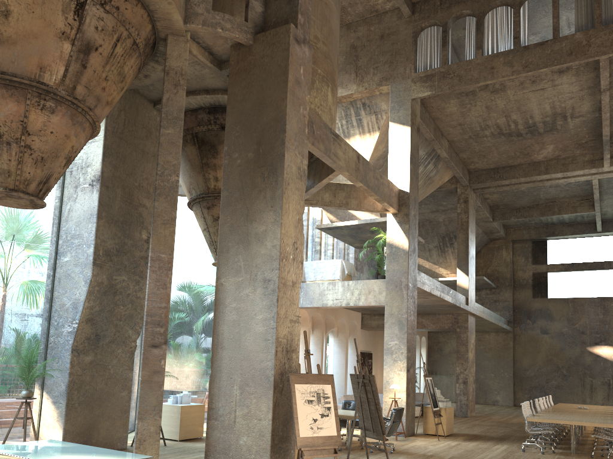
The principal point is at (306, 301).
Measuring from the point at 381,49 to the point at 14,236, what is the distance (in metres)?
34.4

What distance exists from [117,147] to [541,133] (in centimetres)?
1360

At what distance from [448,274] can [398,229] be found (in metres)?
14.3

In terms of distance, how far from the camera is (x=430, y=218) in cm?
2490

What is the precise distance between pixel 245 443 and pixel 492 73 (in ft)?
36.1

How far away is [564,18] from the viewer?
17.7m

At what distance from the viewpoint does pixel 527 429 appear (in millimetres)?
11274

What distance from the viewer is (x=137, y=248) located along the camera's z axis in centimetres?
947

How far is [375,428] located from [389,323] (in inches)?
210

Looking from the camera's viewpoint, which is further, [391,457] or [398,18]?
[398,18]

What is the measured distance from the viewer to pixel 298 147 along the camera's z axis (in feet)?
24.8

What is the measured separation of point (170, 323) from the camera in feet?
168

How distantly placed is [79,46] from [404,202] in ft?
29.3

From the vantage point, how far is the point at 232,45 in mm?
8006

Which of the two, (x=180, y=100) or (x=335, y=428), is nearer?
(x=335, y=428)

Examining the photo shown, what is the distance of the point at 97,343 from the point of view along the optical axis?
9044 millimetres

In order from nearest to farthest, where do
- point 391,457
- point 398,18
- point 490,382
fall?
point 391,457
point 398,18
point 490,382

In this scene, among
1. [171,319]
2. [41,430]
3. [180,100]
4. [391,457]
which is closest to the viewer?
[180,100]

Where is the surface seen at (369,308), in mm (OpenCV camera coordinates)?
(2306, 279, 19392)

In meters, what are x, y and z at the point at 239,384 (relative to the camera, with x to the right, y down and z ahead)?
(-0.90, 1.14, 7.13)

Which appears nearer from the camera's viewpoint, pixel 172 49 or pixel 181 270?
pixel 172 49

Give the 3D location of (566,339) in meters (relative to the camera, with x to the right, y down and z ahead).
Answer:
(13.05, 1.98, 26.45)

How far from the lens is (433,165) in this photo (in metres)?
18.8
